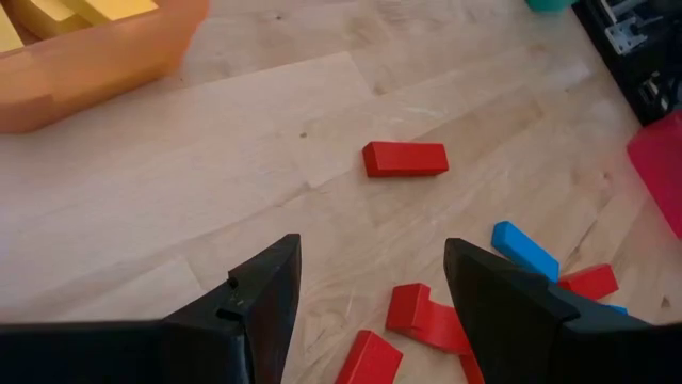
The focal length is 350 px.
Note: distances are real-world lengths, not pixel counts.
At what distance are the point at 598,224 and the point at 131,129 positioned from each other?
0.50 meters

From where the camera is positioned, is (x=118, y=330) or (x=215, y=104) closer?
(x=118, y=330)

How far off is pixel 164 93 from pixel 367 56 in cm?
17.6

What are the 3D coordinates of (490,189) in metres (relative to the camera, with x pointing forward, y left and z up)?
(0.339, -0.145, 0.006)

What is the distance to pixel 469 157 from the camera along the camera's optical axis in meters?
0.34

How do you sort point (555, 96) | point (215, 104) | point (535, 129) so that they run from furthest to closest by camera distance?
point (555, 96) → point (535, 129) → point (215, 104)

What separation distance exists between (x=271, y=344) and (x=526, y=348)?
2.08 inches

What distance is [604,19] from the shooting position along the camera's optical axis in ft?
2.01

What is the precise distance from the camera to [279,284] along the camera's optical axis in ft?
0.26

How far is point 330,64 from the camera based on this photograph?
288 mm

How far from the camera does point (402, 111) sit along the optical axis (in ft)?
1.02

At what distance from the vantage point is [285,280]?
0.273 feet

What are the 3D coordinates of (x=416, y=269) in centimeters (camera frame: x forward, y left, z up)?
(26.7, -5.6, -5.7)

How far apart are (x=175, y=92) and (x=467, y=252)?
205 mm

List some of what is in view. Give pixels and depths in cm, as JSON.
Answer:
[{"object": "lone red block", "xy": [405, 159], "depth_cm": 27.5}]

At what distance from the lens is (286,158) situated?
0.24 meters

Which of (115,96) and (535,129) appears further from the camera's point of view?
(535,129)

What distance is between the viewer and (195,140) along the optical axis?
0.22m
